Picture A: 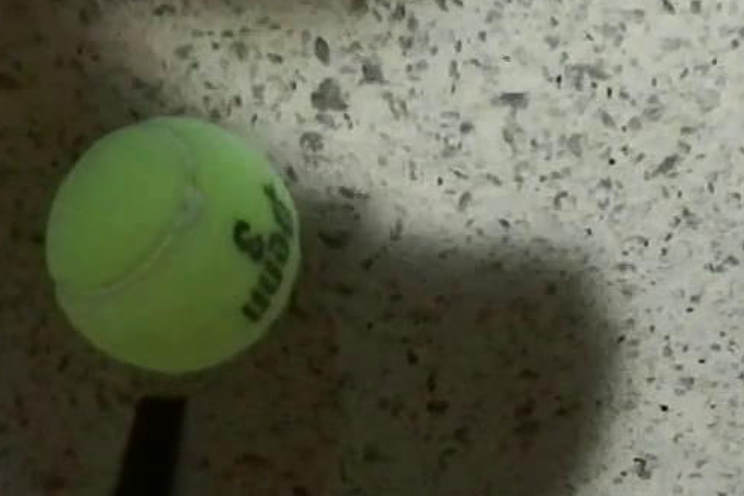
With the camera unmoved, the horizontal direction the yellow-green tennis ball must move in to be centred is right.
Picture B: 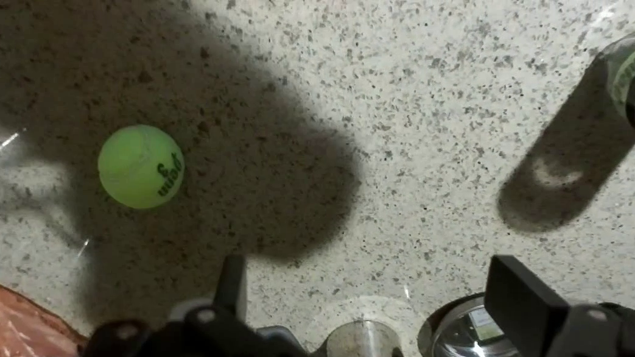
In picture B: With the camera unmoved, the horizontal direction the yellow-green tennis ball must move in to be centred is right.
